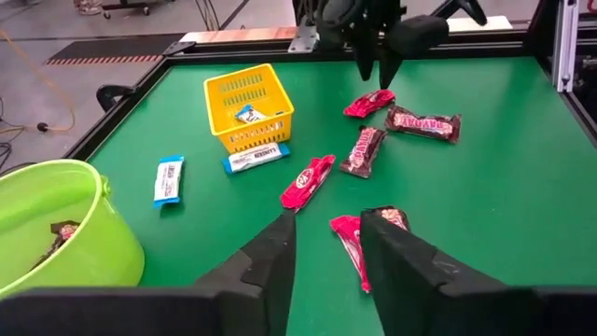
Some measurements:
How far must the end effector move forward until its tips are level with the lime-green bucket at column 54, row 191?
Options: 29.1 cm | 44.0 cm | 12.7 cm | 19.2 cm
19.2 cm
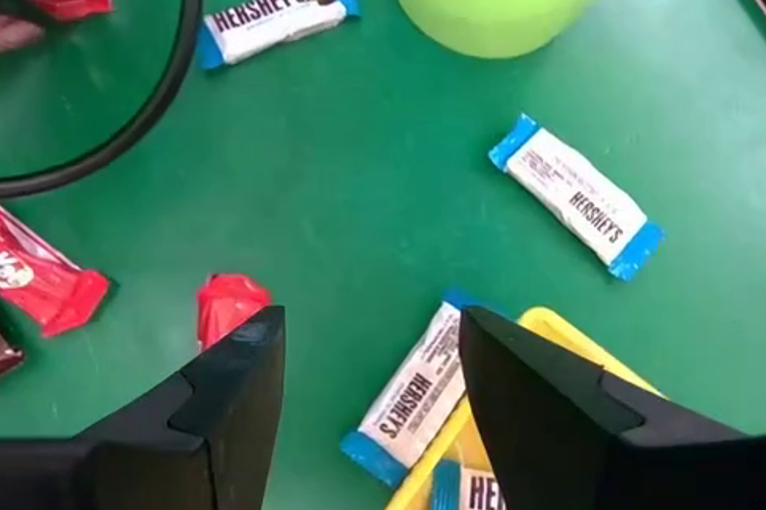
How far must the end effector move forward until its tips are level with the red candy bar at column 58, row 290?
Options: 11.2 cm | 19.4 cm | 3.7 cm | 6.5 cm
11.2 cm
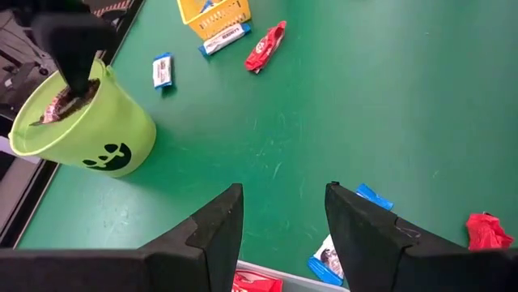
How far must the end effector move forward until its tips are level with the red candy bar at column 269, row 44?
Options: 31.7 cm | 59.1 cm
31.7 cm
